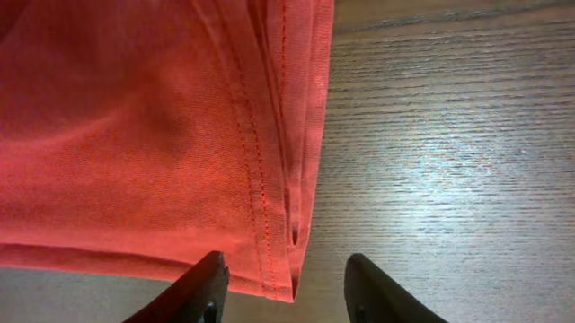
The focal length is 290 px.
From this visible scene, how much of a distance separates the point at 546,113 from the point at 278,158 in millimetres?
99

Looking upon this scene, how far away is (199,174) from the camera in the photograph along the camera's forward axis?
122 mm

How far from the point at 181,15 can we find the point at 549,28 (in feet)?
0.379

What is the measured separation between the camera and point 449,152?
116 mm

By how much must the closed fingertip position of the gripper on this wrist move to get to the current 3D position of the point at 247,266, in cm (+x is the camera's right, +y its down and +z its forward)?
(-1.8, 1.7, 4.6)

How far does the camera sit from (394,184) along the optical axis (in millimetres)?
125

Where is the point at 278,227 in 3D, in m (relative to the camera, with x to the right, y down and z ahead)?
(-0.003, 0.029, 0.127)

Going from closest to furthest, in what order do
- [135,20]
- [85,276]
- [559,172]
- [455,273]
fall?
[135,20]
[559,172]
[455,273]
[85,276]

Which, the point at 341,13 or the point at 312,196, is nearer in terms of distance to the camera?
the point at 341,13

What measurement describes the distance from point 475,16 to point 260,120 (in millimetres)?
77

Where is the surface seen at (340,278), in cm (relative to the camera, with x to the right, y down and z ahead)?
(3.1, 6.5, 15.9)

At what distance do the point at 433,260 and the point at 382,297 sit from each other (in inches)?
4.00

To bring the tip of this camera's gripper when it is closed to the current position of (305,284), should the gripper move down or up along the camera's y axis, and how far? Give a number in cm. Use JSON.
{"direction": "down", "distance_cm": 3.5}

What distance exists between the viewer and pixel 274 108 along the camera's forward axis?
0.103 metres

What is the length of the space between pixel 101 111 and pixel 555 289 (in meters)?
0.234

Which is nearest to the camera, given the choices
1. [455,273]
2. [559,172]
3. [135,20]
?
[135,20]

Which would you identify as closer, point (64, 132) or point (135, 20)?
point (135, 20)

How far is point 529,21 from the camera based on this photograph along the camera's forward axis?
9.0cm

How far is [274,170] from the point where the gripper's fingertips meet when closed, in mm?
38

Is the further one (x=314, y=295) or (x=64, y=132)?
(x=314, y=295)

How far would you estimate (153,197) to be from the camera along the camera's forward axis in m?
0.130

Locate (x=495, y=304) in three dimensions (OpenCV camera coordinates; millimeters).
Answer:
(118, 81, 162)

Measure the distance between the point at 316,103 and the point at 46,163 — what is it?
121 millimetres

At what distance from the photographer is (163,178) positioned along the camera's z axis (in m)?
0.125

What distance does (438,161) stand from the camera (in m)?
0.118

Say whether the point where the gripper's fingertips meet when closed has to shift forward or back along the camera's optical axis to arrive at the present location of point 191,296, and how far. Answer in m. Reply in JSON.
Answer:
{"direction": "back", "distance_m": 0.031}

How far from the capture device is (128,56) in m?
0.099
